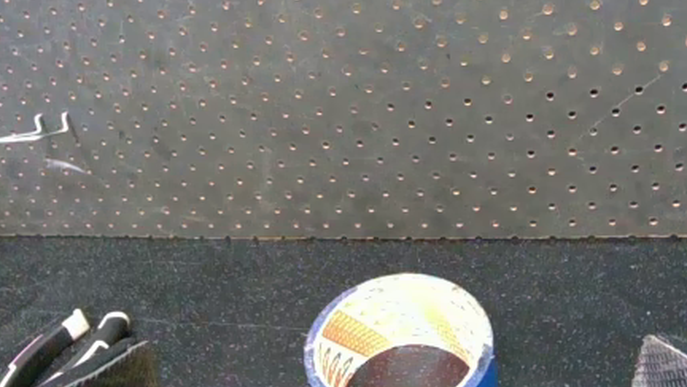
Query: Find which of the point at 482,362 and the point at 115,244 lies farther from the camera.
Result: The point at 115,244
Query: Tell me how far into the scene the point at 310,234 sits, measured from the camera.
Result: 42.0cm
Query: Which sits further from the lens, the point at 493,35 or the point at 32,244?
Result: The point at 32,244
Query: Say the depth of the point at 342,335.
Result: 27.3cm
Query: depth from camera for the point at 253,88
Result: 37.5cm
